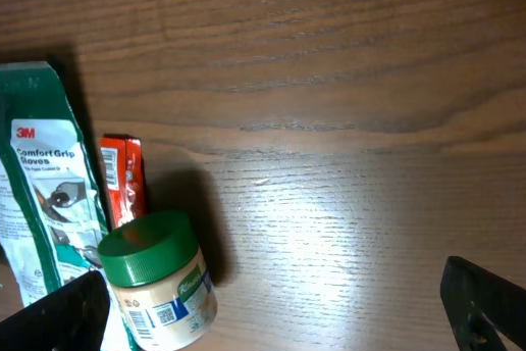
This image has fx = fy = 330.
If you scatter-plot the objects' pixel coordinates on matplotlib's default y-up axes without inverting them, which of the jar or the package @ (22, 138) is plotted lower?
=> the package
Trading the positions of the package and the jar, which of them, the package or the jar, moves to the right?
=> the package
If a line-scan sensor read this frame column by column starting from the right edge, which would it capture first, the package or the jar?
=> the jar
If the left half of the photo were blacked out, could you still see the red snack bag @ (120, 148)?
=> no
